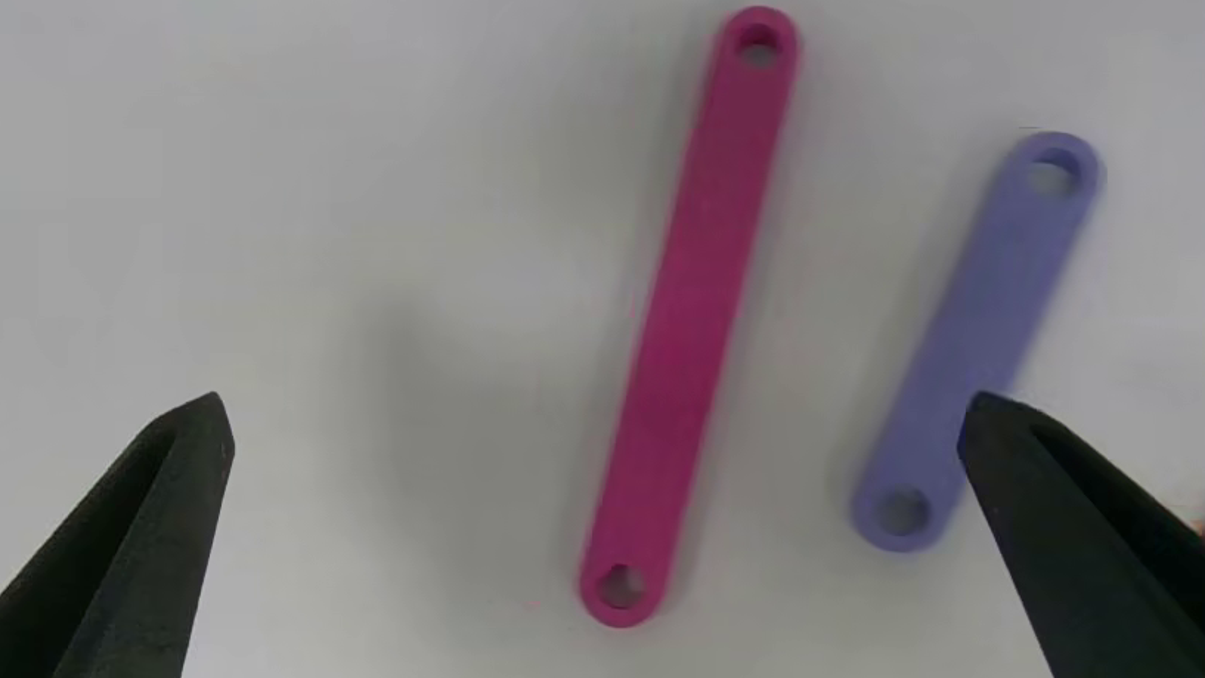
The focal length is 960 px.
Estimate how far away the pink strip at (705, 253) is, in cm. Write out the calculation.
Real span ≈ 12.8 cm
Edges: (612, 625), (767, 8)
Span in pixels = √((767 − 612)² + (625 − 8)²) = 636 px
Distance from the camera = focal length × real span ÷ span in pixels = 960 × 12.8 ÷ 636 = 19.3 cm
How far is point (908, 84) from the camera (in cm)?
19.6
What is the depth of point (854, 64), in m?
0.197
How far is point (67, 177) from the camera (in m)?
0.221
